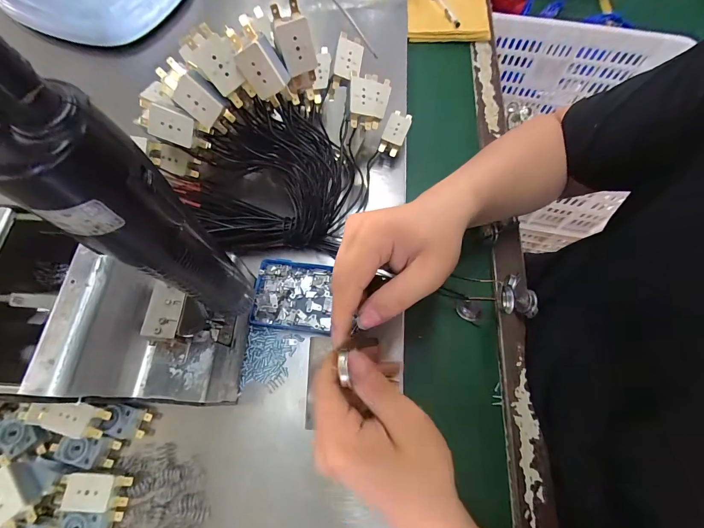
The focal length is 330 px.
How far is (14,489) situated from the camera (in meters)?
0.260

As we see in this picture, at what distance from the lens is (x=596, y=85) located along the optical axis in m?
0.894

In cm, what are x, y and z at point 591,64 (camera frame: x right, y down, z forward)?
(61.1, -50.9, 85.2)

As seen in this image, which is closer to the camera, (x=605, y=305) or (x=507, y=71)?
(x=605, y=305)

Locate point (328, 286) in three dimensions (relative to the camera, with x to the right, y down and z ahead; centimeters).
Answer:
(-2.5, 2.3, 35.7)

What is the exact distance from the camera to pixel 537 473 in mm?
311

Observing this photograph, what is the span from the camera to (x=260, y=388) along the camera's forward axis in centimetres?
32.0

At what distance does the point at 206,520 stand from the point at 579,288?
1.348 ft

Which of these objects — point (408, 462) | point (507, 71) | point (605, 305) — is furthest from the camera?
point (507, 71)

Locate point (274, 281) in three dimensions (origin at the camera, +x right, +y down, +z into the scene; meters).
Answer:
(-0.082, 0.018, 0.354)

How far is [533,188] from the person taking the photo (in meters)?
0.346

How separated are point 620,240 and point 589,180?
70mm

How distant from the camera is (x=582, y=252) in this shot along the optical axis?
0.361 m

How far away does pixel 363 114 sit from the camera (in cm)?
32.7

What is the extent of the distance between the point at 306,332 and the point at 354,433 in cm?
14.9

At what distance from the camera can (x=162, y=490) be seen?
28.6cm

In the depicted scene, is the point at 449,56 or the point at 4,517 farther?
the point at 449,56

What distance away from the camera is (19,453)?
0.297m

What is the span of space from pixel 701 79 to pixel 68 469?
0.594m

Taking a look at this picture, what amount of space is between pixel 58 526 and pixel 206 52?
0.404m

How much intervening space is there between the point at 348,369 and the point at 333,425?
34 mm

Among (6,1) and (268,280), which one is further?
(6,1)

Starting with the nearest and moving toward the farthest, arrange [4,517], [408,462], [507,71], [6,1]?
[408,462] → [4,517] → [6,1] → [507,71]
